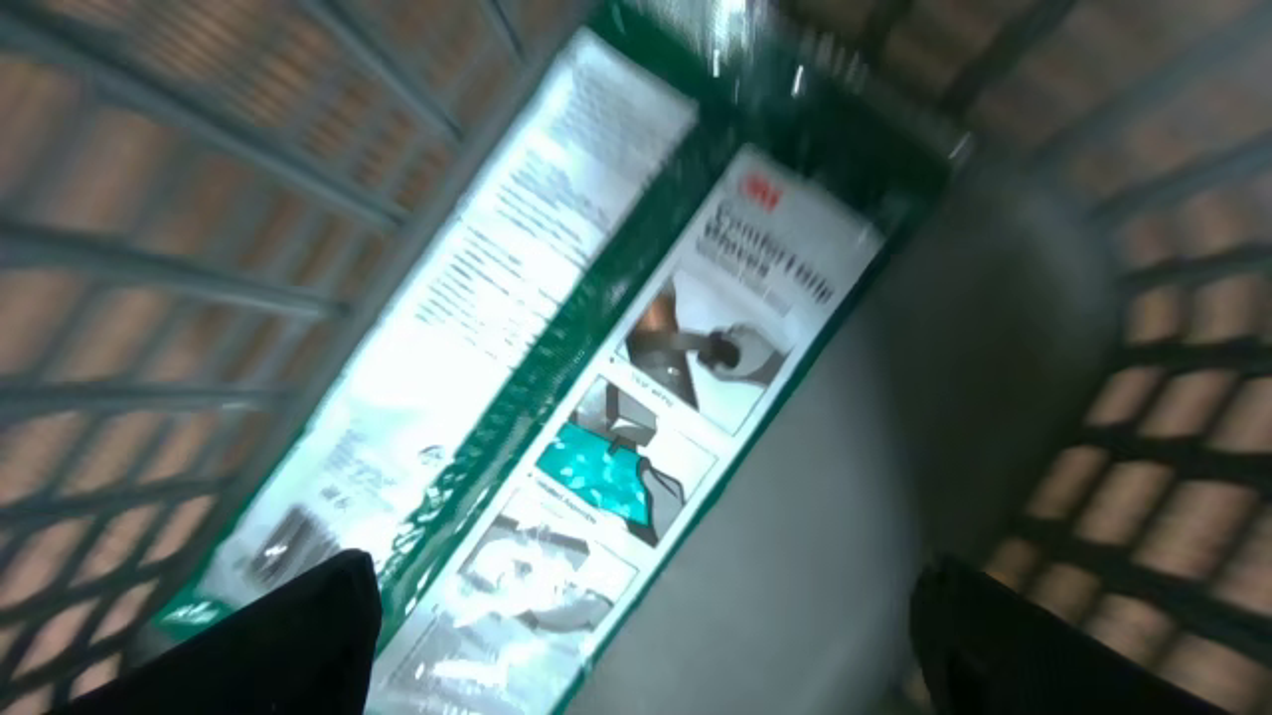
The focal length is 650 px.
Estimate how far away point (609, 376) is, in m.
0.219
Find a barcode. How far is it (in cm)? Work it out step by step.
Position in the image: (303, 545)
Endpoints: (261, 582), (319, 524)
Span in pixels = √((319 - 261)² + (582 - 524)²) = 82 px
Real span ≈ 2.8 cm
Distance from the camera = focal length · real span / span in pixels = 650 · 2.8 / 82 = 22.2 cm
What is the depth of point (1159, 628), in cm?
15.5
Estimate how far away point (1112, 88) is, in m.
0.169
